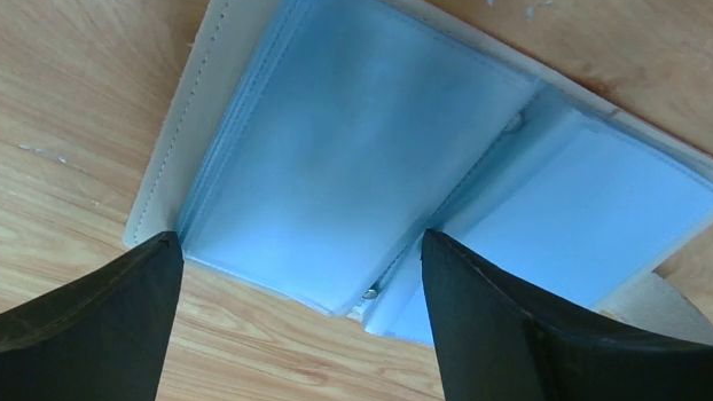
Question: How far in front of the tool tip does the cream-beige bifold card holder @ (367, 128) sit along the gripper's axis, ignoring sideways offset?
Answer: 8mm

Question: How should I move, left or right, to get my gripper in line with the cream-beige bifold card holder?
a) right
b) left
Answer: a) right

